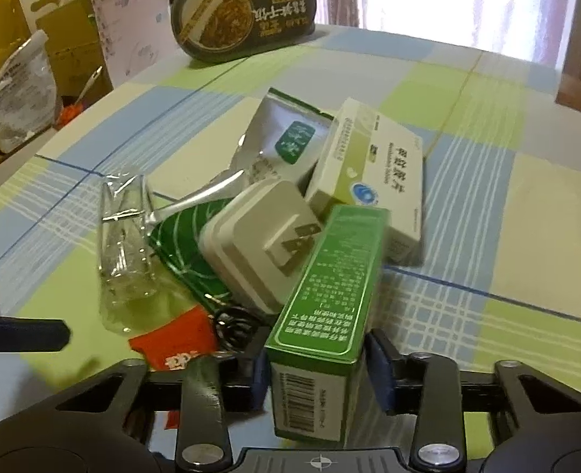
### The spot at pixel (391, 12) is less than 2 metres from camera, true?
Yes

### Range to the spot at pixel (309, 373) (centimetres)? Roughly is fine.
12 centimetres

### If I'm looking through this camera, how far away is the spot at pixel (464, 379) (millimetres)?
86 millimetres

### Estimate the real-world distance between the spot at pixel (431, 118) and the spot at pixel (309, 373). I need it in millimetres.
332 millimetres

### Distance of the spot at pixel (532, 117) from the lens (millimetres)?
370 millimetres

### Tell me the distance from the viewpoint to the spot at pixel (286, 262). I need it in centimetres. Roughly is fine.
21 centimetres

